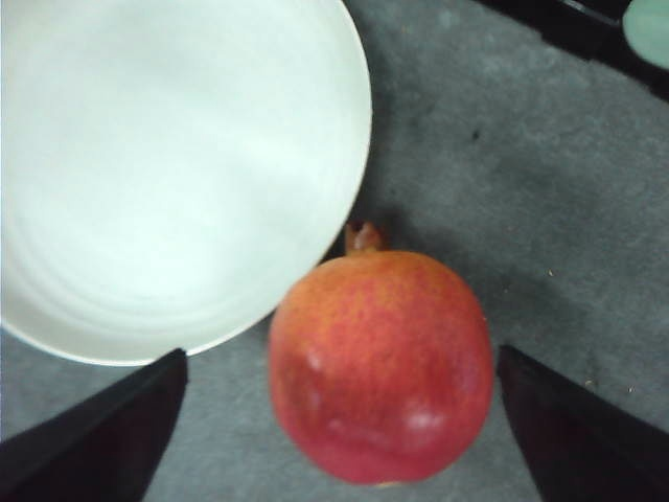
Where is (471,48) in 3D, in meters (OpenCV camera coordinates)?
(0.057, -0.089, 0.210)

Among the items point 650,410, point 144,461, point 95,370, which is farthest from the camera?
point 95,370

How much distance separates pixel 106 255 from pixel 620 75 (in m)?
0.24

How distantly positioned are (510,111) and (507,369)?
0.13 metres

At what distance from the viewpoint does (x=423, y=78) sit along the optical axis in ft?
0.69

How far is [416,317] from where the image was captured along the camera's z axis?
13.3 cm

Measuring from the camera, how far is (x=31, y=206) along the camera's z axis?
8.91 inches

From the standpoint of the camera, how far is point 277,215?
7.96 inches

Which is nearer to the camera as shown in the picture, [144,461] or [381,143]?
[144,461]

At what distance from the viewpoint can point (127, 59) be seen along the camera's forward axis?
0.749ft

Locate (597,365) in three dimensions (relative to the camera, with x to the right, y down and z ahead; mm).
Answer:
(101, 46, 190)

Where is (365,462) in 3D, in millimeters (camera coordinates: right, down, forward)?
(6, 59, 131)

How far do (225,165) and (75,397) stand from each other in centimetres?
12.5

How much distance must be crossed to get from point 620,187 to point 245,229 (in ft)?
0.52

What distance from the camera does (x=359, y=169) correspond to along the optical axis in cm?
18.7

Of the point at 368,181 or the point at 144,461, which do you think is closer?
the point at 144,461

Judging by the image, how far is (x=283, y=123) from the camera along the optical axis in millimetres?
213

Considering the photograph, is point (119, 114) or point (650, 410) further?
point (119, 114)

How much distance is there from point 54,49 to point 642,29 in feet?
0.83

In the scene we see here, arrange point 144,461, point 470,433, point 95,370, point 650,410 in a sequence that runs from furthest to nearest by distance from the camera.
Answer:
point 95,370, point 650,410, point 470,433, point 144,461

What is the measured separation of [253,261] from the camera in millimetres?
199

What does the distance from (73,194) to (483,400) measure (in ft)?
0.66

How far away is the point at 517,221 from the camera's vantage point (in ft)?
0.65
